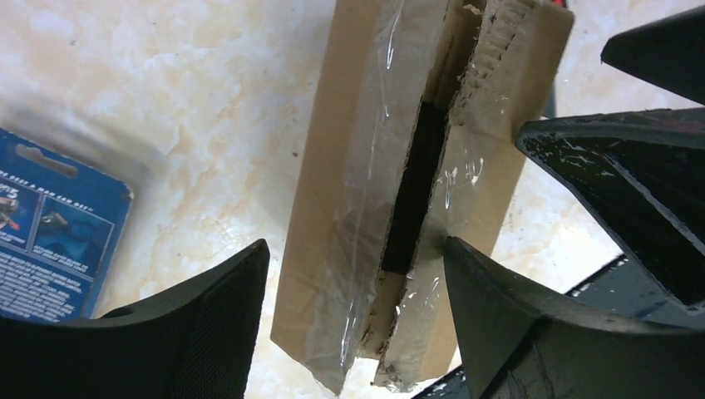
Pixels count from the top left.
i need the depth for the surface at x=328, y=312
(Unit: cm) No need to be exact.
~16 cm
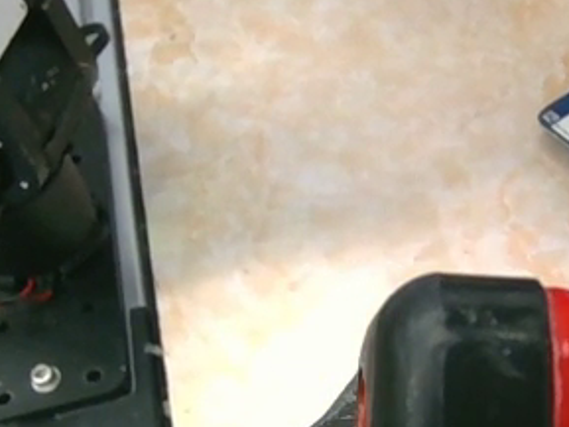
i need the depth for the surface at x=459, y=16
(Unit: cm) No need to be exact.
~56 cm
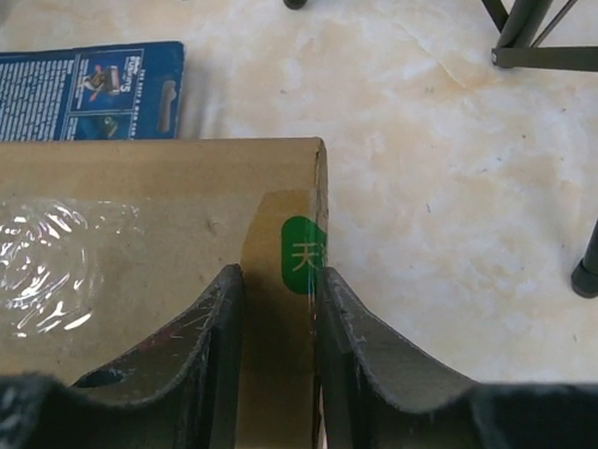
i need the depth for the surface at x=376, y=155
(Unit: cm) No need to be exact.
~34 cm
